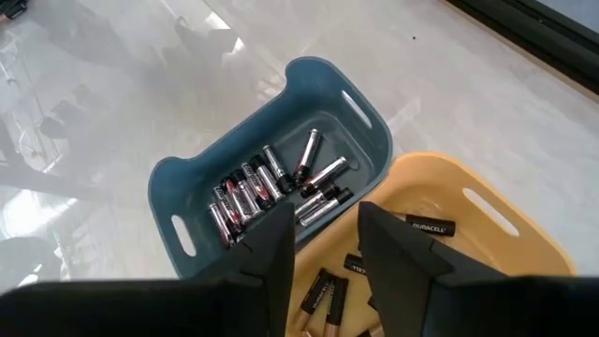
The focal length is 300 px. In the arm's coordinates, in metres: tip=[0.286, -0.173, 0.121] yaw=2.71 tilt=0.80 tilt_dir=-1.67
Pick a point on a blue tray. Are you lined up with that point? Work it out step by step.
Blue tray: at (188, 200)
Spot straight below the gripper: (365, 253)
Gap right in the picture ≈ -0.131 m
Gap up in the picture ≈ 0.041 m
Picture right, in the arm's axes = (cos(yaw), sin(yaw)) = (cos(2.71), sin(2.71)) = (-0.908, 0.418)
Picture up, in the arm's axes = (-sin(yaw), cos(yaw)) = (-0.418, -0.908)
Move = gap right × picture right + gap up × picture up = -0.131 × (-0.908, 0.418) + 0.041 × (-0.418, -0.908) = (0.102, -0.092) m
New position = tip + move = (0.286, -0.173) + (0.102, -0.092) = (0.388, -0.265) m
Length of the move = √(0.102² + (-0.092)²) = 0.137 m
Lined up (within 0.02 m)? 0.137 ≥ 0.02, so no
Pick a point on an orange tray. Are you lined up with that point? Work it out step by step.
Orange tray: at (524, 244)
Spot straight below the gripper: (365, 253)
Gap right in the picture ≈ 0.083 m
Gap up in the picture ≈ -0.004 m
Picture right, in the arm's axes = (cos(yaw), sin(yaw)) = (cos(2.71), sin(2.71)) = (-0.908, 0.418)
Picture up, in the arm's axes = (-sin(yaw), cos(yaw)) = (-0.418, -0.908)
Move = gap right × picture right + gap up × picture up = 0.083 × (-0.908, 0.418) + (-0.004) × (-0.418, -0.908) = (-0.074, 0.038) m
New position = tip + move = (0.286, -0.173) + (-0.074, 0.038) = (0.212, -0.135) m
Length of the move = √((-0.074)² + 0.038²) = 0.083 m
Lined up (within 0.02 m)? 0.083 ≥ 0.02, so no
